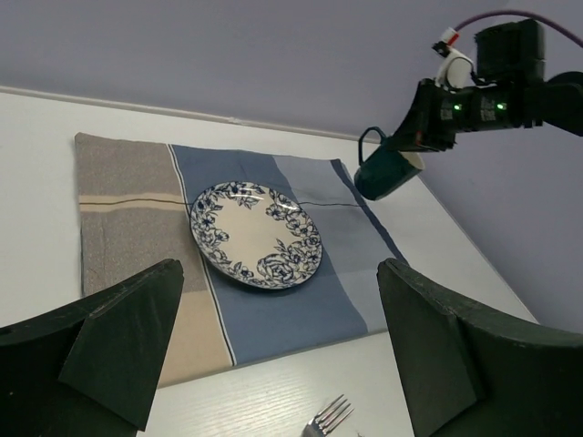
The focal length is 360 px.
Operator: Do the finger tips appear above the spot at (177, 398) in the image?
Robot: Yes
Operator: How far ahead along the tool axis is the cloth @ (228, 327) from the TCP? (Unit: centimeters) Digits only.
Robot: 10
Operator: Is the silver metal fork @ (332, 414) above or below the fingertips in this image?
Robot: Below
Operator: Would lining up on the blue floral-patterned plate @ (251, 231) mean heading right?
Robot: No
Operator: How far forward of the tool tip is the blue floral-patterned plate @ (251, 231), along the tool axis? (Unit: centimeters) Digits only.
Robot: 27
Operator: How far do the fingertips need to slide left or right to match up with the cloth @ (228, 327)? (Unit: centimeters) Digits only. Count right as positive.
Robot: -8
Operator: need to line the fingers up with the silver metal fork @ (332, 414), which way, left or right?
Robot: right
